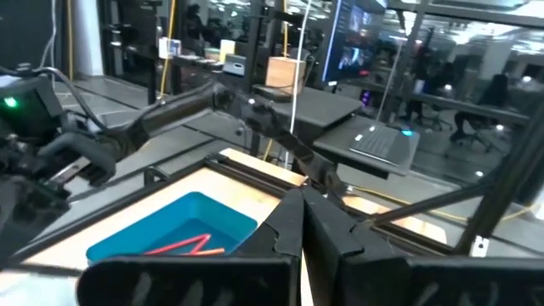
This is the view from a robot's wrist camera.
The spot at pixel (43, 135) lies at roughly 33.2 cm from the camera.
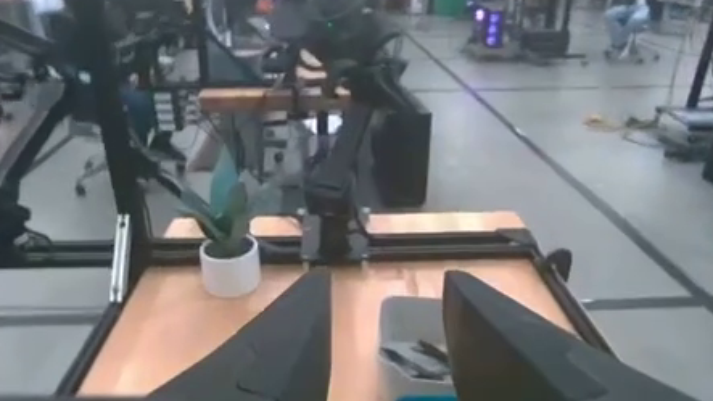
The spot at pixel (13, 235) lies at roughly 93.2 cm from the camera.
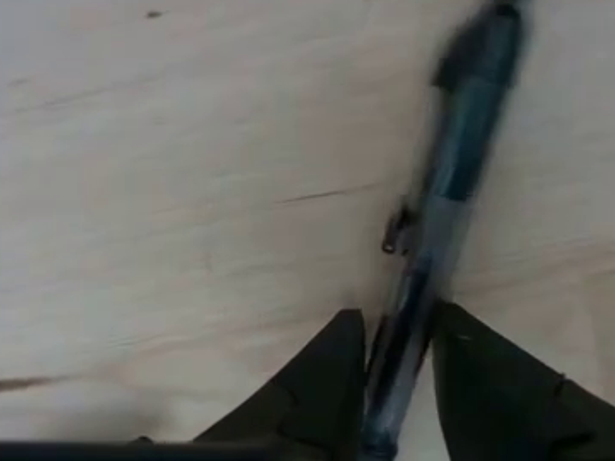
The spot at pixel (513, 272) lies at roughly 8.8 cm from the camera.
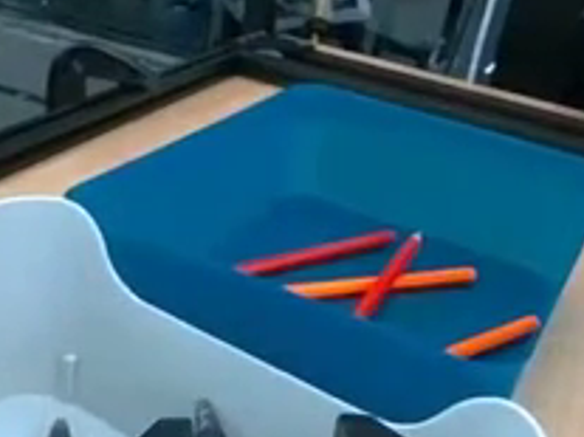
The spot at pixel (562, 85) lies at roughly 109.4 cm from the camera.
